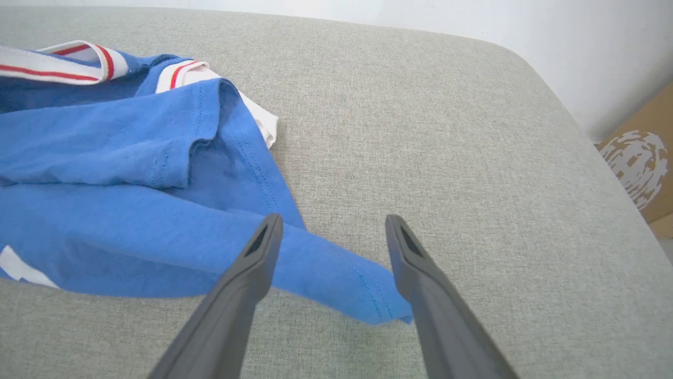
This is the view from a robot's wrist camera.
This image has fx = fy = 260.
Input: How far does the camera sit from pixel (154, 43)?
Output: 10.8 inches
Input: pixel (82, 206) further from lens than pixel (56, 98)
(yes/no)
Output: no
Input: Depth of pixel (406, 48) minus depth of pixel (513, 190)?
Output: 4.9 inches
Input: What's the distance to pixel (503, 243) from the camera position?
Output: 7.2 inches
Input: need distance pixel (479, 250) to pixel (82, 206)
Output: 9.3 inches
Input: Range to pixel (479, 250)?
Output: 7.0 inches
